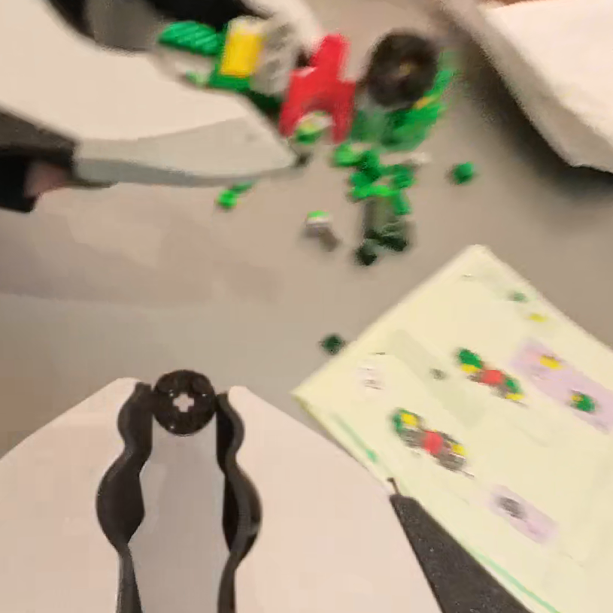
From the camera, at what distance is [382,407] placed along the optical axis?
0.263 m

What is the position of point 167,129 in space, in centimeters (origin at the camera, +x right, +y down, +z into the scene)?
(-3.3, -3.8, 14.6)

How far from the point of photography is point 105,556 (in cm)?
7.3

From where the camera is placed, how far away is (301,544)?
0.269ft

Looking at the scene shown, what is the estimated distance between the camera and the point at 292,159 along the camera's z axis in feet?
0.546

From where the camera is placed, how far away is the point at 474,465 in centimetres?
26.4

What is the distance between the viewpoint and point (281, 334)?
0.266 metres

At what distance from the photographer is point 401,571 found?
80 millimetres

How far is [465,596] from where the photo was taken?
0.254ft

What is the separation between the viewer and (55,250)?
0.239 metres
